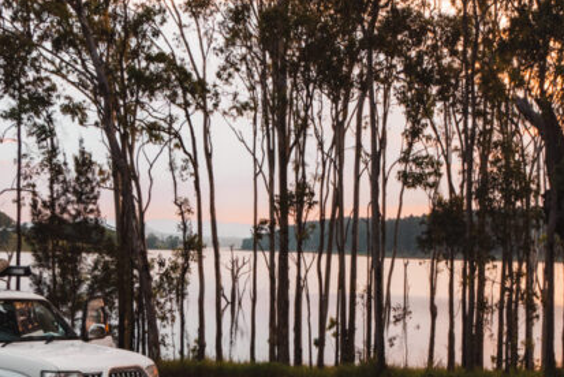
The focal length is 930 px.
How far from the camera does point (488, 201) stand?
3189cm

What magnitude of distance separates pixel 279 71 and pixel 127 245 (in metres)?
7.75

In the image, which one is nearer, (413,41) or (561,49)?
(561,49)

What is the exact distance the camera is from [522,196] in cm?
3250

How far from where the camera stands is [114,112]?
2876cm

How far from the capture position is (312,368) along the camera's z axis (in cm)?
2569

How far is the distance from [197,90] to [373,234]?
8002mm

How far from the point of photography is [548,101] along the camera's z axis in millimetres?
23714

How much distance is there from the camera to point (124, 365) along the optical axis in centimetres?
1104

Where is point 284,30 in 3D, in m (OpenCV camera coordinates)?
(0.13, -5.04, 30.62)

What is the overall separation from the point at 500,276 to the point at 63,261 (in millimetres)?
16006

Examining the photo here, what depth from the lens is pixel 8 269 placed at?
12.8 metres

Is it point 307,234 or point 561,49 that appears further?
point 307,234

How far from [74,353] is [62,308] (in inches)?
750

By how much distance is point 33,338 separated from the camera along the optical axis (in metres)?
11.6

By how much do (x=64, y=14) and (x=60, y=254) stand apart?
24.3 ft

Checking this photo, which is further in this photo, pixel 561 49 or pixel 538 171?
pixel 538 171

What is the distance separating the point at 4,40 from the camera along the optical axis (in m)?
30.5

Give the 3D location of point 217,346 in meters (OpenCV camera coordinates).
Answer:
(-2.27, 5.62, 32.83)

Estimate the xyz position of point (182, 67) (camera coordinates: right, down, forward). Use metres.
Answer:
(-3.36, -4.07, 32.59)

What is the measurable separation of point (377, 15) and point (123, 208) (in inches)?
398
